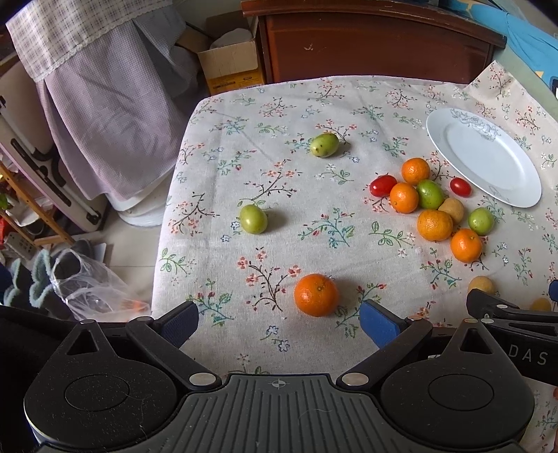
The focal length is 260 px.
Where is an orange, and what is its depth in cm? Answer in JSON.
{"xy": [316, 294], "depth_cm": 17.7}
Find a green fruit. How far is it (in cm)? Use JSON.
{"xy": [431, 195], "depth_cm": 22.0}
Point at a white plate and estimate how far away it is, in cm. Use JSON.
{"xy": [477, 148], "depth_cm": 27.7}
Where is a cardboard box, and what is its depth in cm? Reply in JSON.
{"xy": [233, 66], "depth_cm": 45.6}
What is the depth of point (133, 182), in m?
0.515
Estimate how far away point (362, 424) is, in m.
0.044
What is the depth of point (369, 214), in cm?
24.0
